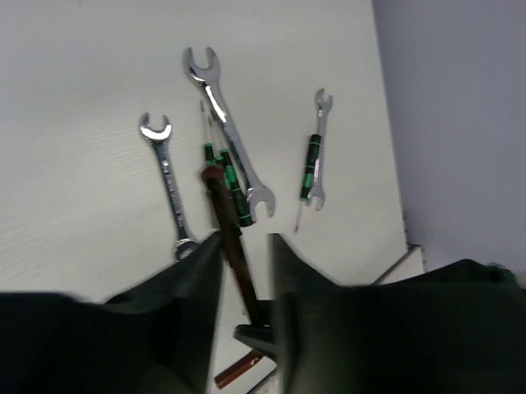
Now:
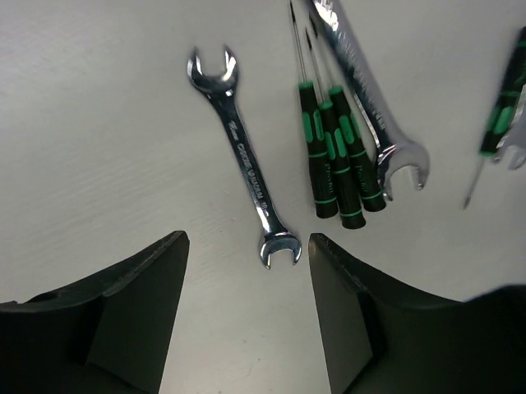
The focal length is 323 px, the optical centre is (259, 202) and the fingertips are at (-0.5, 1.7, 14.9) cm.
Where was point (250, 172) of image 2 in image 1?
[172, 194]
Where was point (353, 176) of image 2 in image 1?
[234, 202]
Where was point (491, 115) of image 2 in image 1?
[303, 177]
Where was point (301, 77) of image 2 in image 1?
[205, 140]
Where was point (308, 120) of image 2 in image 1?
[209, 165]
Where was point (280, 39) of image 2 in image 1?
[194, 119]
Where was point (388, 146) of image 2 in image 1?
[252, 187]
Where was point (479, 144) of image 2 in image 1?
[299, 193]
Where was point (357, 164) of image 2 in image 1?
[236, 195]
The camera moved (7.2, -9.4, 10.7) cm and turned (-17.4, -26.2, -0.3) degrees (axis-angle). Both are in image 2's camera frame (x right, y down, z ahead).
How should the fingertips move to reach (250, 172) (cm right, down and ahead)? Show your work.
Match in image 1: (172, 194)
Lens distortion: small
Without the rotation = (172, 194) rotated by (17.4, 26.2, 0.3) degrees = (323, 91)
Parallax in y = 91 - 172 = -81 px
Pixels from centre = 91 - 202 = -111 px
Depth = (focal length * move down - pixels from centre * move ahead) / parallax = (323 * (-9.4) - (-111) * 10.7) / (-81) = (-3036.2 - (-1187.7)) / (-81) = -1848.5 / (-81) = 22.8 cm
Right of the camera = (x - centre x) * depth / focal length = (250 - 259) * 22.8 / 323 = -0.6 cm
Down from the camera = (y - centre y) * depth / focal length = (172 - 202) * 22.8 / 323 = -2.1 cm
Offset = (right, down, depth) - fingertips = (-0.6, -2.1, 22.8) - (-0.5, 1.7, 14.9) = (-0.1, -3.8, 7.9) cm
Would the fingertips close on that exact spot? no
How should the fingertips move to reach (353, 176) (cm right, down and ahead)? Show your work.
Match in image 1: (234, 202)
Lens distortion: small
Without the rotation = (234, 202) rotated by (17.4, 26.2, 0.3) degrees = (392, 95)
Parallax in y = 95 - 176 = -81 px
Pixels from centre = 95 - 202 = -107 px
Depth = (focal length * move down - pixels from centre * move ahead) / parallax = (323 * (-9.4) - (-107) * 10.7) / (-81) = (-3036.2 - (-1144.9)) / (-81) = -1891.3 / (-81) = 23.3 cm
Right of the camera = (x - centre x) * depth / focal length = (353 - 259) * 23.3 / 323 = 6.8 cm
Down from the camera = (y - centre y) * depth / focal length = (176 - 202) * 23.3 / 323 = -1.9 cm
Offset = (right, down, depth) - fingertips = (6.8, -1.9, 23.3) - (-0.5, 1.7, 14.9) = (7.3, -3.6, 8.4) cm
Would the fingertips close on that exact spot? no
